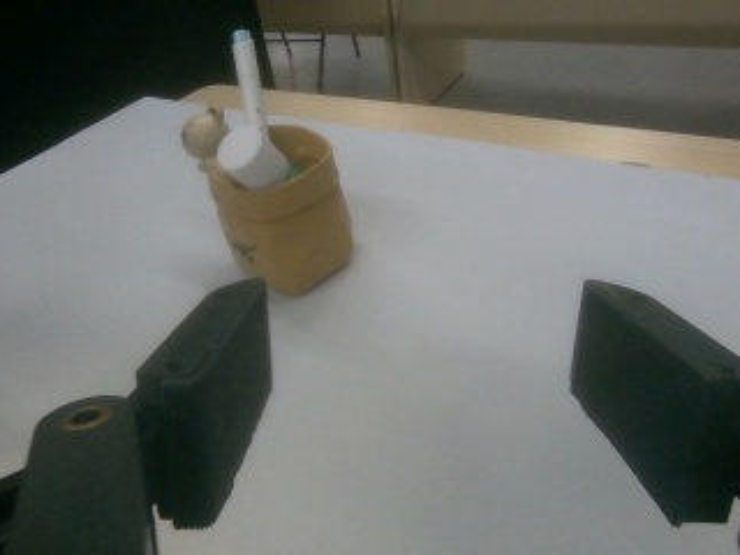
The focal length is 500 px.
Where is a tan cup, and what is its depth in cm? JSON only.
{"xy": [285, 218], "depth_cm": 26.8}
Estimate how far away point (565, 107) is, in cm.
183.6
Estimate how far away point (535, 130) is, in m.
0.47
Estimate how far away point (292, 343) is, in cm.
27.8
